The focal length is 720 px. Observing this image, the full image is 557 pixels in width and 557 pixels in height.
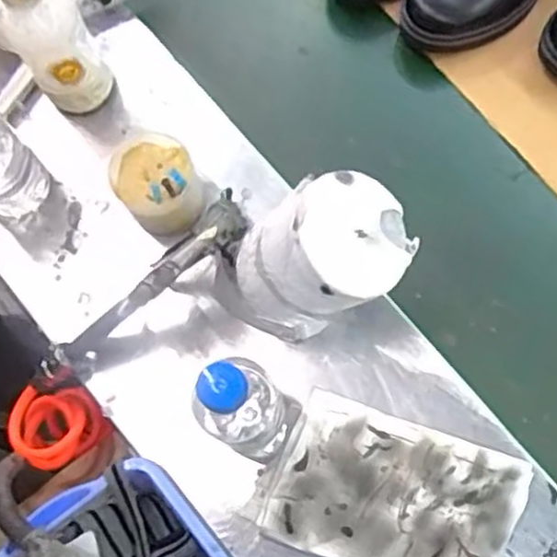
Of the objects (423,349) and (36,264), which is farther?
(36,264)

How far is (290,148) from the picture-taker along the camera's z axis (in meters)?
0.682

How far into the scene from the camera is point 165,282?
1.630ft

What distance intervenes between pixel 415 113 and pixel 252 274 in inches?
10.53

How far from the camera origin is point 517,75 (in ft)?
2.185

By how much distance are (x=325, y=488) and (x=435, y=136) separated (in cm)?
33.6

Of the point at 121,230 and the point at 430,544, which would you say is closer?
the point at 430,544

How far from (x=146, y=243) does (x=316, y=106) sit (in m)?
0.205

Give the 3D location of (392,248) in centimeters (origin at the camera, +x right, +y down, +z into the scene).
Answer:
(7.4, -1.9, 46.4)

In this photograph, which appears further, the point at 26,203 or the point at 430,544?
the point at 26,203

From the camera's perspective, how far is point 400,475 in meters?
0.505

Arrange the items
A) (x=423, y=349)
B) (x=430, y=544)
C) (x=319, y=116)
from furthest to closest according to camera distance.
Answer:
(x=319, y=116) > (x=423, y=349) > (x=430, y=544)

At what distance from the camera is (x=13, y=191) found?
23.84 inches

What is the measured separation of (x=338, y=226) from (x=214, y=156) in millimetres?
218

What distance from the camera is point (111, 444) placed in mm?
631

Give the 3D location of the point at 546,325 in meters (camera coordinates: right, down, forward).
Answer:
(0.222, 0.038, 0.579)

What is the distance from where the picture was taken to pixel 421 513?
0.490 m

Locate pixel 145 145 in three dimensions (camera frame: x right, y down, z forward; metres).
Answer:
(-0.103, -0.103, 0.601)

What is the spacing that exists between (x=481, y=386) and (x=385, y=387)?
0.080 m

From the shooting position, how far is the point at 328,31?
71.8 centimetres

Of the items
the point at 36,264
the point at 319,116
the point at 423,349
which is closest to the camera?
the point at 423,349

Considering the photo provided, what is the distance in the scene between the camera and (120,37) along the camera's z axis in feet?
2.276

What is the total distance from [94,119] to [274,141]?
0.158m
